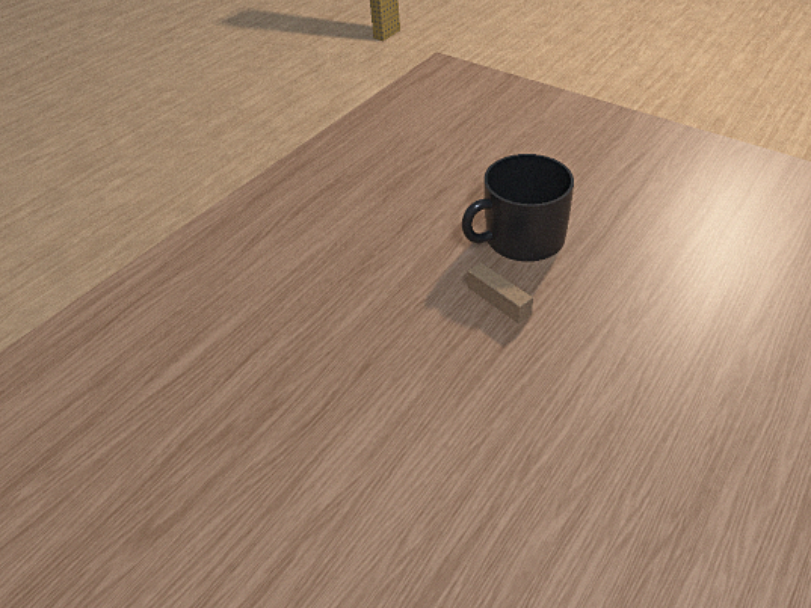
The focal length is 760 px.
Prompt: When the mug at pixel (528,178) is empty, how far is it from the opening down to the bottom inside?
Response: Approx. 7 cm.

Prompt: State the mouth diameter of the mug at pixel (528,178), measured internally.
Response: Approx. 8 cm.

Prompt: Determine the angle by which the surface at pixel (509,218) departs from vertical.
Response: Approx. 1°.

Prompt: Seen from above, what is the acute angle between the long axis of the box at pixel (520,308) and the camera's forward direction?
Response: Approx. 36°.

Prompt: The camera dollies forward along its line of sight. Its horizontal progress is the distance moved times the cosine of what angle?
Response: Approx. 45°.

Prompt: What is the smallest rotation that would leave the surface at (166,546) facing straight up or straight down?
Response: Approx. 0°.

